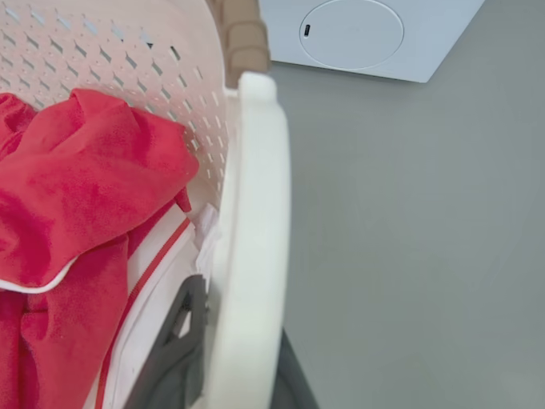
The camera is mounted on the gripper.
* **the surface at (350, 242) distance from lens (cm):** 22.6
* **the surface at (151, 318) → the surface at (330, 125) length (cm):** 15.3
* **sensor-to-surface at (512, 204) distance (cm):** 23.2
